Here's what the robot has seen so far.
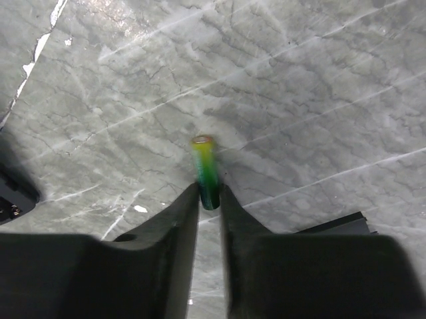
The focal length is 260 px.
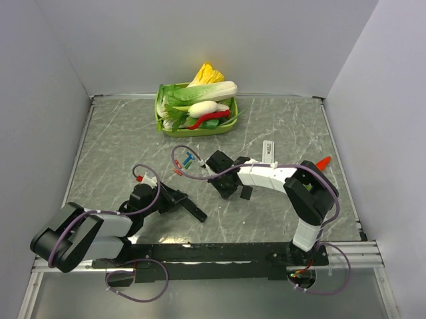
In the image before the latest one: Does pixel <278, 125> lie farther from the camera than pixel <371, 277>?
yes
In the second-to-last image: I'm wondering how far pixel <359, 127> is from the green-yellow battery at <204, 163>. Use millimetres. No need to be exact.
78
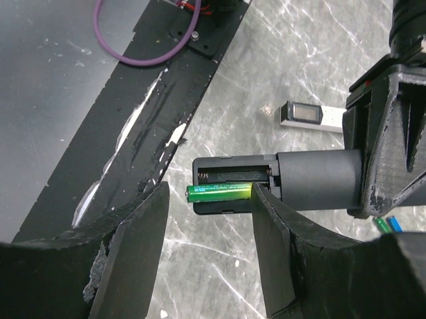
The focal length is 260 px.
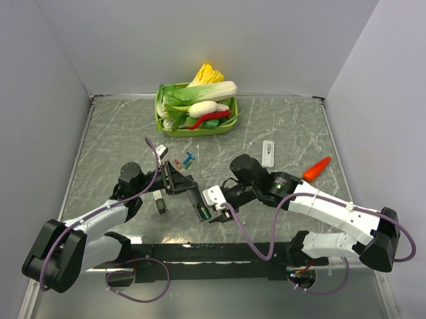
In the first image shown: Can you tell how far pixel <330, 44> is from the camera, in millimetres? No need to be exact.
108
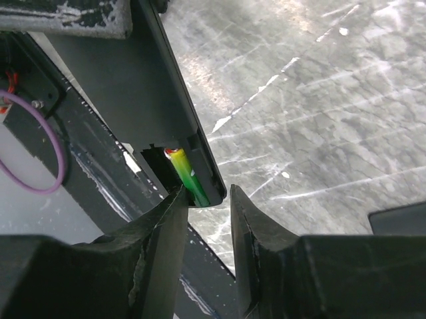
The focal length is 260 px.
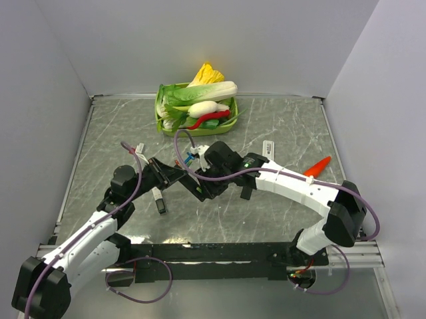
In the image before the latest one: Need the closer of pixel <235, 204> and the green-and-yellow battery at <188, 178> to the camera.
pixel <235, 204>
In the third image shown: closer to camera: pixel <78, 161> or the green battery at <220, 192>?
green battery at <220, 192>
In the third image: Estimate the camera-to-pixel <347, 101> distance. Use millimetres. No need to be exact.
203
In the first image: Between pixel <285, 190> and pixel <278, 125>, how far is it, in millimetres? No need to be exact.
41
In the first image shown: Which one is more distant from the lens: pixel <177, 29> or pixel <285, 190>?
pixel <285, 190>
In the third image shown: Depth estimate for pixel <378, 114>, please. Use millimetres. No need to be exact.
153
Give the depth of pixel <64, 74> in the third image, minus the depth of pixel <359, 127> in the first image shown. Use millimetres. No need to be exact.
204
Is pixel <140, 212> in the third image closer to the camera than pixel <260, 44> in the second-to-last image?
yes
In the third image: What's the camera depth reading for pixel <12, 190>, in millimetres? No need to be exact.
299
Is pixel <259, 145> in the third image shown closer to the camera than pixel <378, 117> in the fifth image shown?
no
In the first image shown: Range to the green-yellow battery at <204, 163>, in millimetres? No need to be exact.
135
